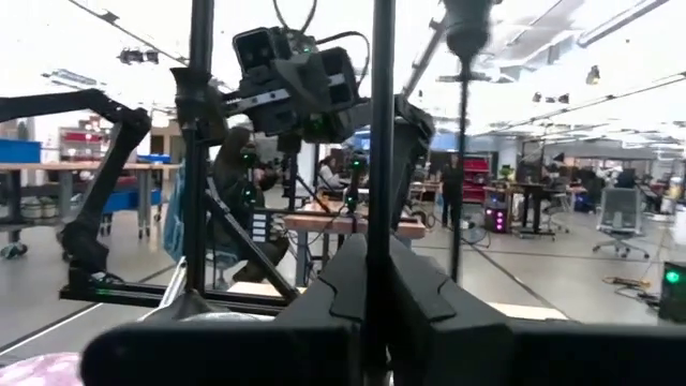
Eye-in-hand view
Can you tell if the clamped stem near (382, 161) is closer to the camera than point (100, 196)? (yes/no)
yes

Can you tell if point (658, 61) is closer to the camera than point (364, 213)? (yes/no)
no

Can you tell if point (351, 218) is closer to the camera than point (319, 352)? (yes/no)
no

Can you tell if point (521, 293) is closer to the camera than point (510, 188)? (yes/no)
yes

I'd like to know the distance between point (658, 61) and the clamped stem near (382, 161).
roughly 5.71 meters

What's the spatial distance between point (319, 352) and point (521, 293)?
roughly 3.72 meters

